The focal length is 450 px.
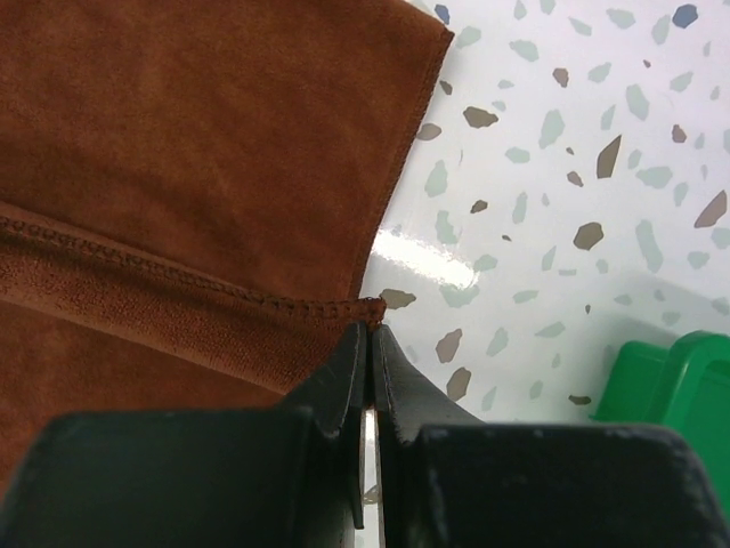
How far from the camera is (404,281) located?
0.243 m

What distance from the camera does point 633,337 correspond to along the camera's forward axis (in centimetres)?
26.3

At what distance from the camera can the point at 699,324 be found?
26.8 cm

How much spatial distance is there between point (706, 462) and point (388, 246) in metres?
0.239

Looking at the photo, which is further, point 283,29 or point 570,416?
point 570,416

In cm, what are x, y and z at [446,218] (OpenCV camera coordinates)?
(3.9, -3.4, 24.3)

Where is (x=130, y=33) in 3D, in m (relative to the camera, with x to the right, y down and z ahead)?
(-0.117, -0.119, 0.213)

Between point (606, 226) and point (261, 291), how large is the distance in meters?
0.196

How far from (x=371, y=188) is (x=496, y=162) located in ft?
0.233

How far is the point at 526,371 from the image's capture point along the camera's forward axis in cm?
25.6

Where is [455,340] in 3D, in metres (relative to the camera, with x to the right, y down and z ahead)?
(0.045, 0.033, 0.250)

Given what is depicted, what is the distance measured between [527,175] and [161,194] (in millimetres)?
192

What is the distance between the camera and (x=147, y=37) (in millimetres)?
214

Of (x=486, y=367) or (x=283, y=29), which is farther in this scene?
(x=486, y=367)

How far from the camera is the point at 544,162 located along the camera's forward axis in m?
0.248

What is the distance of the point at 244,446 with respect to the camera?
0.106 feet

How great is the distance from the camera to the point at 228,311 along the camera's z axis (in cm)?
17.6

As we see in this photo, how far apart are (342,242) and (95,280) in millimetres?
113

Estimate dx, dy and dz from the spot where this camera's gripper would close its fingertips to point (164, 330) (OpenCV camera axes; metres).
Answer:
(-0.083, 0.002, 0.030)

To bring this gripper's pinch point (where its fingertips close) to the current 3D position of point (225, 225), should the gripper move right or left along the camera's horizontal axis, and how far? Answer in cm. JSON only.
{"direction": "left", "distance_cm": 7.4}

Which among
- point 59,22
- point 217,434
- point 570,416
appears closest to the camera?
point 217,434

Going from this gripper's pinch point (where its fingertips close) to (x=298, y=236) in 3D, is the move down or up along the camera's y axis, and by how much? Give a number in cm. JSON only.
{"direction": "up", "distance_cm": 4.1}

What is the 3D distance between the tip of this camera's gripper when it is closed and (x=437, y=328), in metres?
0.105

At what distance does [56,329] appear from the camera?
219mm

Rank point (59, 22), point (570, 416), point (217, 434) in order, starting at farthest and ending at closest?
point (570, 416)
point (59, 22)
point (217, 434)
